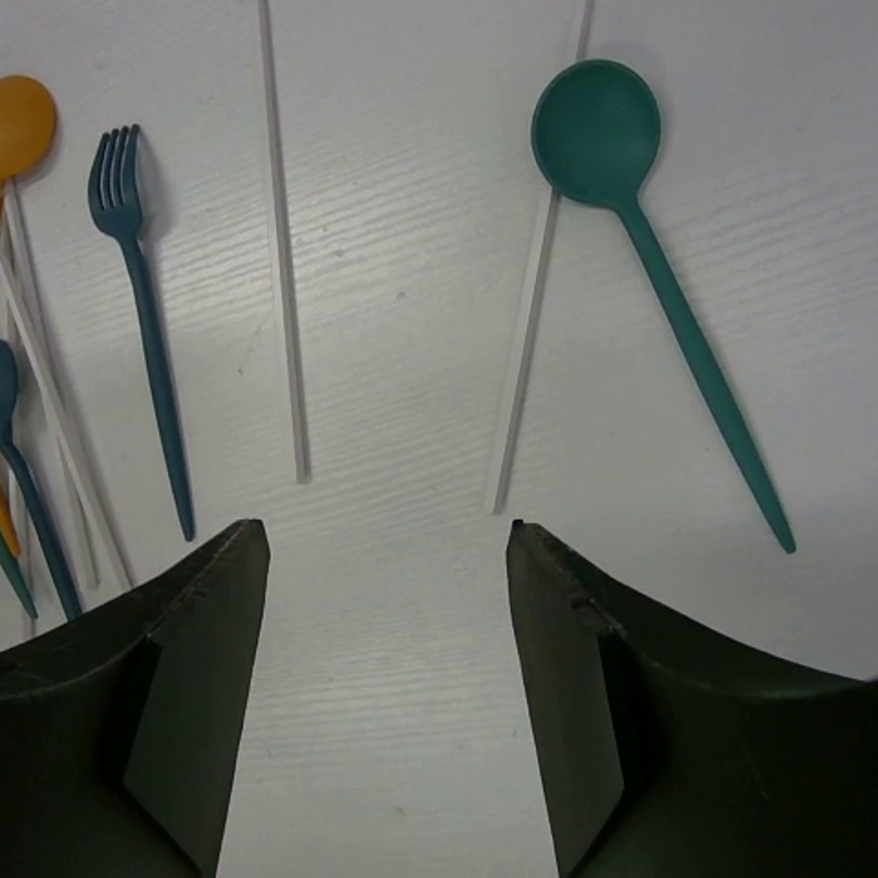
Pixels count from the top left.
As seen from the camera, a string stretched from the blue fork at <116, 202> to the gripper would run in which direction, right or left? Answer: right
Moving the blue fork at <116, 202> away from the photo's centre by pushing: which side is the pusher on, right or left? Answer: right
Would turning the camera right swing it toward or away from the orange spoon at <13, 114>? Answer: away from
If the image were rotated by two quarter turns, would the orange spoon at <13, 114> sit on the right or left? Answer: right
